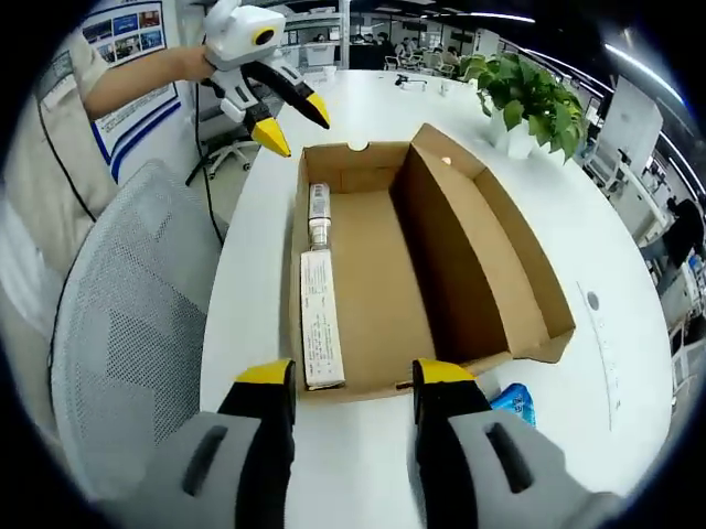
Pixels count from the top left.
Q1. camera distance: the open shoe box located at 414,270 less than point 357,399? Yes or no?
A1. No.

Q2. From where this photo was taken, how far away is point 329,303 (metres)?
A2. 0.183 m.

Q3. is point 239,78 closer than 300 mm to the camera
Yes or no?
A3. Yes.

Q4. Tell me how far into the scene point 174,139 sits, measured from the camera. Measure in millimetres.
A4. 1317 mm.

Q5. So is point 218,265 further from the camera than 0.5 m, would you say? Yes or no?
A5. No.

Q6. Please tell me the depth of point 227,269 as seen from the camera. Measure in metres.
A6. 0.274 m.

